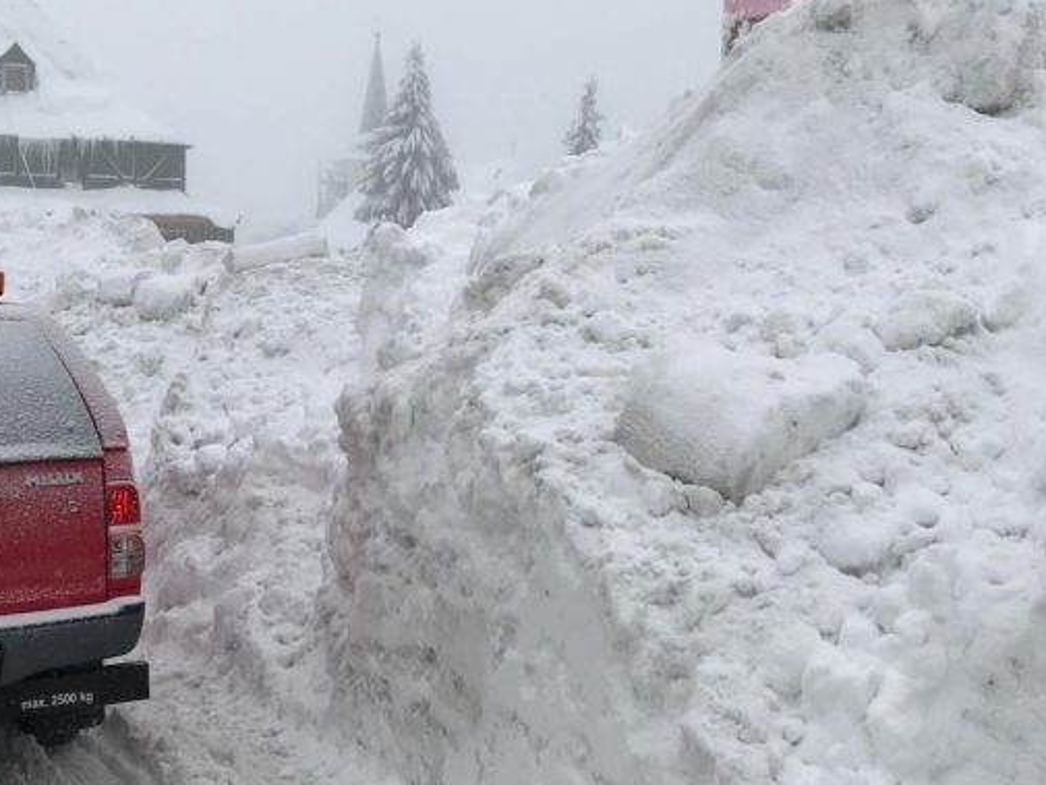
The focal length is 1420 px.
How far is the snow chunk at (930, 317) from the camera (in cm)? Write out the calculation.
Endpoints: (873, 327), (983, 308)
True size: about 40.6 cm
Size in pixels = sqrt((983 - 873)^2 + (327 - 308)^2) = 112 px
Depth = focal length * true size / size in pixels = 1420 * 40.6 / 112 = 514.8 cm
